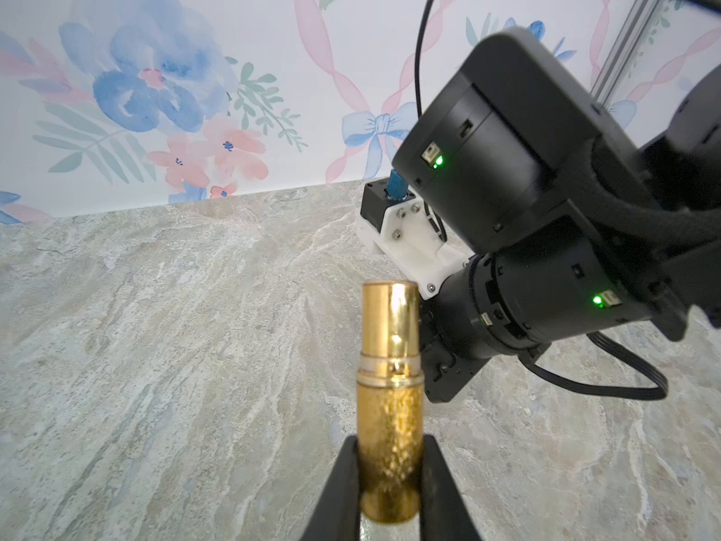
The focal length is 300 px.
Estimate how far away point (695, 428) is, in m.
0.291
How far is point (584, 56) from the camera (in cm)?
59.0
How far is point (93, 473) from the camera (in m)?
0.213
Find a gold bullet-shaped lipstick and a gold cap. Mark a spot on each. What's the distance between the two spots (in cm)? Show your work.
Gold bullet-shaped lipstick: pixel (389, 369), depth ≈ 7.9 cm
Gold cap: pixel (389, 327), depth ≈ 7.9 cm
Offset in the image plane ≈ 1.0 cm
Depth offset = 7.9 − 7.9 = 0.0 cm
Straight-line distance = √(offset in the image plane² + depth offset²) = √(1.0² + 0.0²) = 1.0 cm
